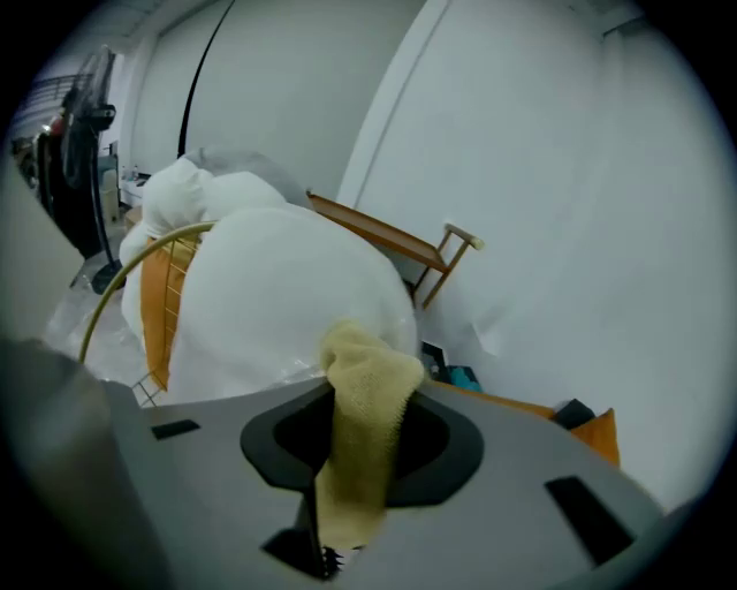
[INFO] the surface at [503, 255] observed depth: 78 cm
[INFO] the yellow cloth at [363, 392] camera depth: 8 cm
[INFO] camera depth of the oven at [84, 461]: oven not visible
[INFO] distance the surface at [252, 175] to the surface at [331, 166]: 82 cm
